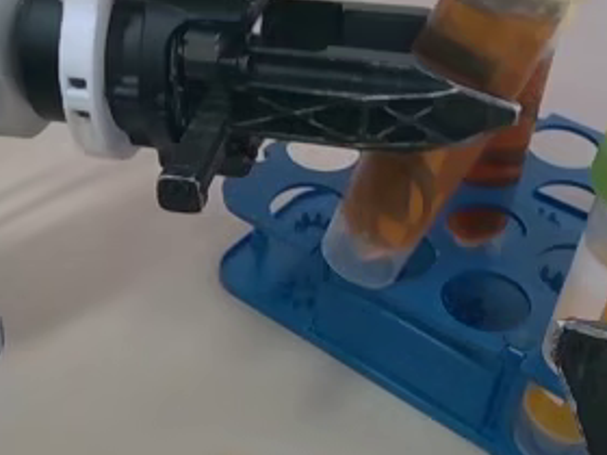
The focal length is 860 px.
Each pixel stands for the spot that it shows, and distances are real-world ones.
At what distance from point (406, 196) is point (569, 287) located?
0.052m

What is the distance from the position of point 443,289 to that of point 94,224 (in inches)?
5.91

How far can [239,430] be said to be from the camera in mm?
282

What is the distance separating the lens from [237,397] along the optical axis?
0.959ft

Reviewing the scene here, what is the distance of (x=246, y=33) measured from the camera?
0.749ft

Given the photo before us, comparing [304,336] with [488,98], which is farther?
[304,336]

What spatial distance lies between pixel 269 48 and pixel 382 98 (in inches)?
1.31

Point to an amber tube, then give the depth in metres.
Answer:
[402,187], 0.257 metres

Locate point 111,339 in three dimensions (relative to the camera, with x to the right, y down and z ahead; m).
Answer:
(-0.070, 0.041, 0.305)

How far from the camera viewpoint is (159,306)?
31.9cm

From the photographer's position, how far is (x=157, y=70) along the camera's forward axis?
225 mm

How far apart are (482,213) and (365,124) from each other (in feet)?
0.283

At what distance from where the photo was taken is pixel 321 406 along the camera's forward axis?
11.54 inches

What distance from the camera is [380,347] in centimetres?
29.5

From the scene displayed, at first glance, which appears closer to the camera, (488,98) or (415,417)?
(488,98)

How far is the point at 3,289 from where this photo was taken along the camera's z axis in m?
0.316

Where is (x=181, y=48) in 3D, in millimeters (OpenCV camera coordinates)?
(-33, -48, 226)

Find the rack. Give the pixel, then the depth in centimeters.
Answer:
(397, 326), 28.4 centimeters
